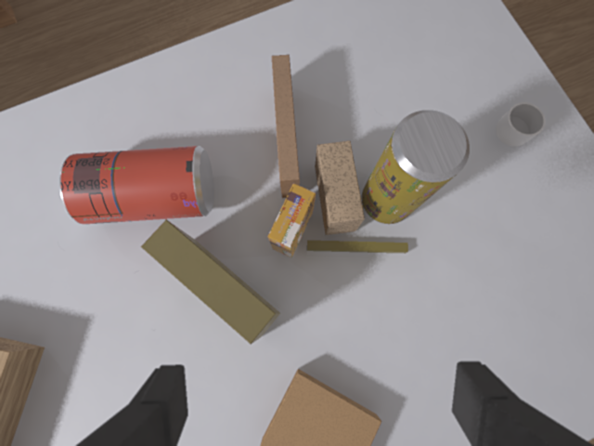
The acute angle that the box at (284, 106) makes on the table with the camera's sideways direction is 86 degrees.
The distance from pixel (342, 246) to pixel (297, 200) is 7.7 cm.
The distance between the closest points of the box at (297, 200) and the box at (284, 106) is 0.7 cm.
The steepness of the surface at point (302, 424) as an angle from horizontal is 0 degrees.
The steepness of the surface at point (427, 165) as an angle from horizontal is 0 degrees.
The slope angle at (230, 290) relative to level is 0 degrees.
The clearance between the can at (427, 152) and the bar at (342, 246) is 1.9 cm.
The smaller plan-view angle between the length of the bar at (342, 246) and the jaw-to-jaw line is 2 degrees.
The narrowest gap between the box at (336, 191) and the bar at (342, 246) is 0.7 cm.
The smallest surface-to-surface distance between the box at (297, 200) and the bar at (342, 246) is 0.7 cm.
